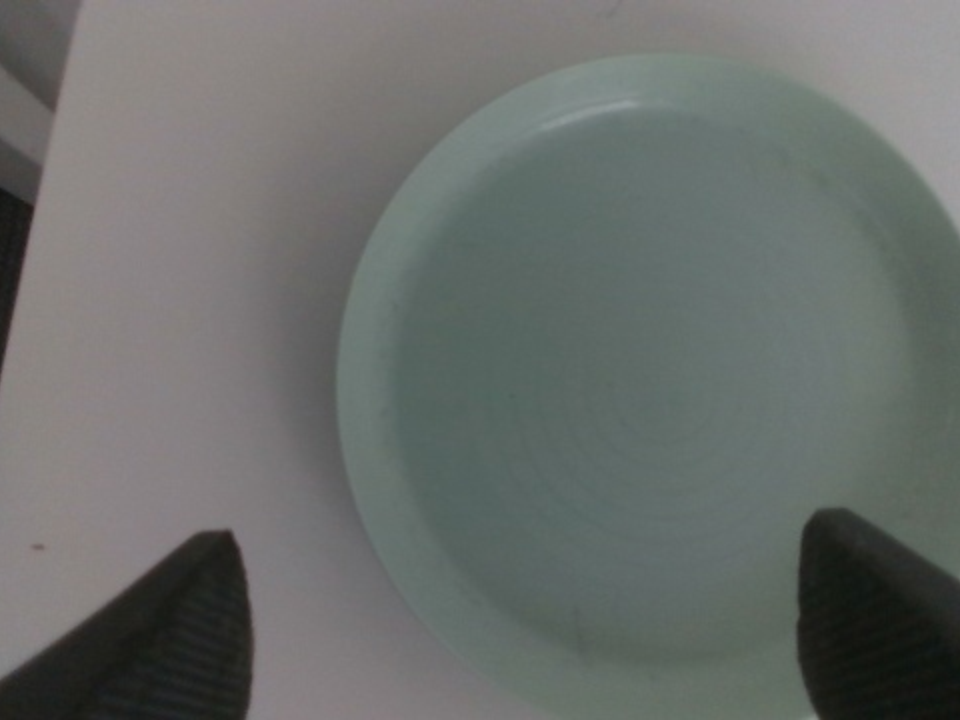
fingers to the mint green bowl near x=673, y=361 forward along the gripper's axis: 6.0 inches.
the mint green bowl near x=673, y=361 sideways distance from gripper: Right by 1.9 inches.
